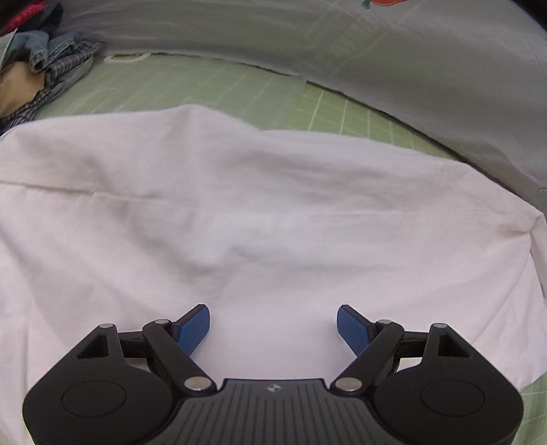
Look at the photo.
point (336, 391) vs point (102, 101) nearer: Point (336, 391)
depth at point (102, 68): 0.27 metres
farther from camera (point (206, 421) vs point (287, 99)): Point (287, 99)
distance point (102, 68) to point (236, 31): 0.23 metres
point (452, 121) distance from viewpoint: 0.29 metres
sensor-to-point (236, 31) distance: 0.27 metres
